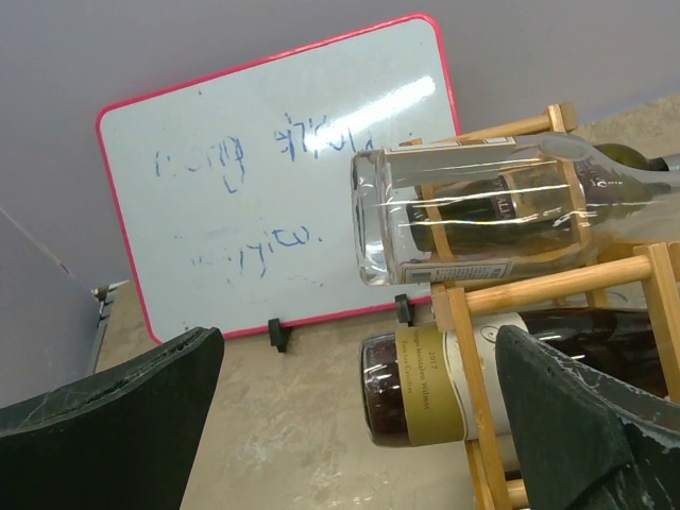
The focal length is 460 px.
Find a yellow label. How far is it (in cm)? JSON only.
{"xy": [435, 420], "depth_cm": 26.4}
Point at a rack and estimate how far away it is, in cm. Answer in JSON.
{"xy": [650, 262], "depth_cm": 22.6}
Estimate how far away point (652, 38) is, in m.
0.653
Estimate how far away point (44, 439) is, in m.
0.069
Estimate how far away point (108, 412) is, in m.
0.086
